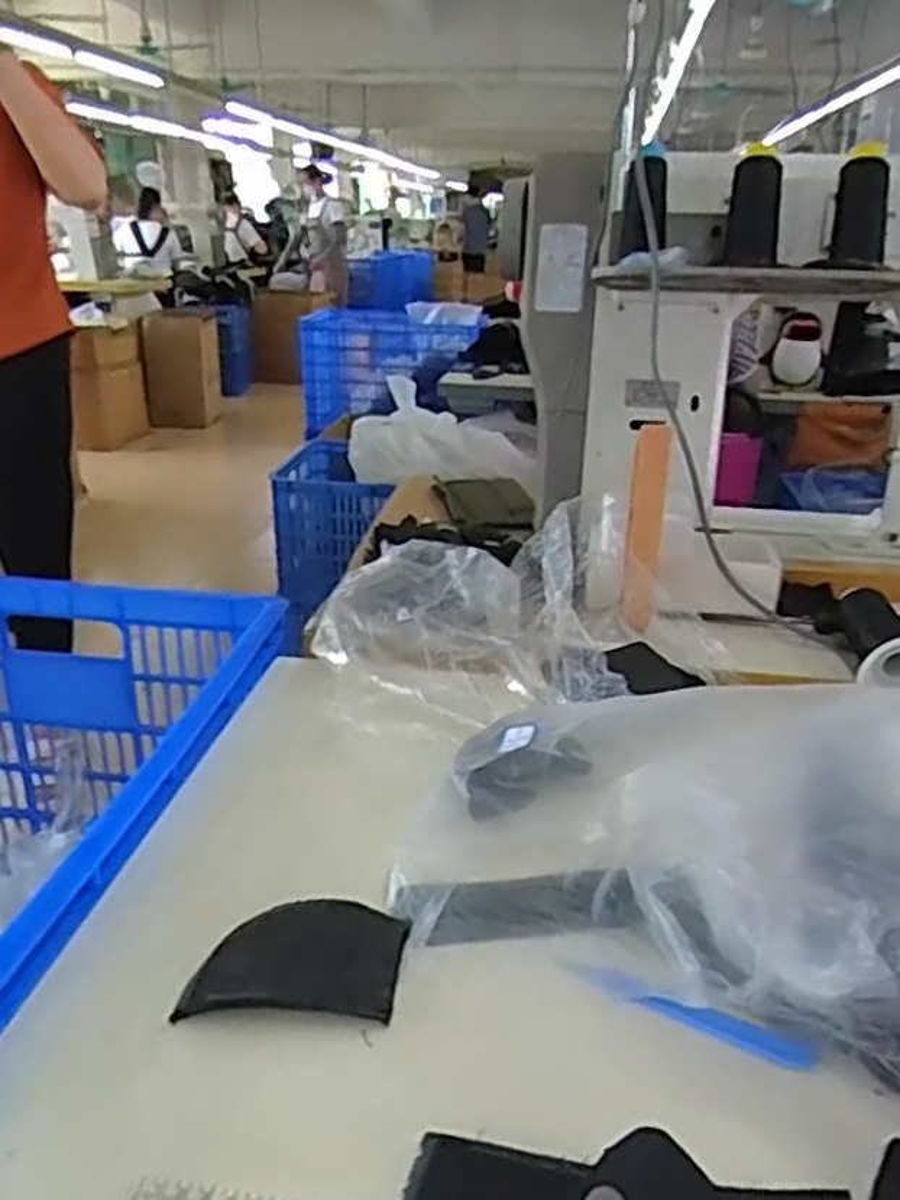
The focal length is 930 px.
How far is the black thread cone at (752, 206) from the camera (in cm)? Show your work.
Edge pixels: (758, 144), (748, 268)
True size ≈ 11.9 cm
Size in the image = √((758 − 748)² + (268 − 144)²) = 124 px
Distance from the camera = focal length × true size ÷ size in the image = 930 × 11.9 ÷ 124 = 89.2 cm
